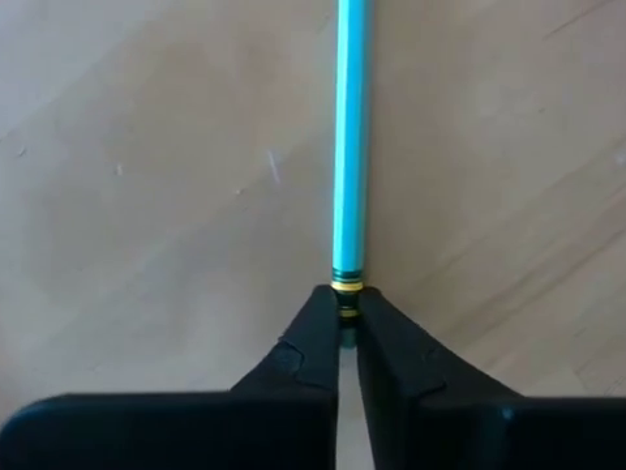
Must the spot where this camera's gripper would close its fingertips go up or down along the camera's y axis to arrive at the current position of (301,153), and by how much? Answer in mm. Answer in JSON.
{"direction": "up", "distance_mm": 37}

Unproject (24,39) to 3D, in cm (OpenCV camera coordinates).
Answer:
(-5.4, -3.6, 7.9)

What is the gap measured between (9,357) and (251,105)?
0.075 meters

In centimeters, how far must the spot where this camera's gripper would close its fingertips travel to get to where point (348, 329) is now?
1.5

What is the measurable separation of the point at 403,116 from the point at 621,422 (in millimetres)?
66

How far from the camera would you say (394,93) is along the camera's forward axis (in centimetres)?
8.6

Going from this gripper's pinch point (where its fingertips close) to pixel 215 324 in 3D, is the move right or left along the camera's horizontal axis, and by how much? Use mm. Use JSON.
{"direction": "left", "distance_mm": 32}

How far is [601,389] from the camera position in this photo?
0.337ft

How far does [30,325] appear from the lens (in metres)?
0.090

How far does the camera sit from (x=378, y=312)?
90 millimetres

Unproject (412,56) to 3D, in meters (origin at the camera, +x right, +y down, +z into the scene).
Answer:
(0.020, -0.035, 0.084)

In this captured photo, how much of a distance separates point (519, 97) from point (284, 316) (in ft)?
0.221

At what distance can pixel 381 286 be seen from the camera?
9.4 centimetres

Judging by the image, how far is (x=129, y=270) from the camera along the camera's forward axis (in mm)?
88

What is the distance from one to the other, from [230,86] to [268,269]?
3.8cm

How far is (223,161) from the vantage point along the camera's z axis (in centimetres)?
8.5

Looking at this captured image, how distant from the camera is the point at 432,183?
0.294 feet

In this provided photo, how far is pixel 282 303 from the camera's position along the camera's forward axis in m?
0.092

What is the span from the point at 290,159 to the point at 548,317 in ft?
0.229

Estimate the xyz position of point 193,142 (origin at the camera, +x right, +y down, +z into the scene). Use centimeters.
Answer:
(-2.4, -1.8, 8.4)

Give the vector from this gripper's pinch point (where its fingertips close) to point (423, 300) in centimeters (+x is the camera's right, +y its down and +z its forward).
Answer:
(1.4, -0.5, -1.4)

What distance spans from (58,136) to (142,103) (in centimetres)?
1.8
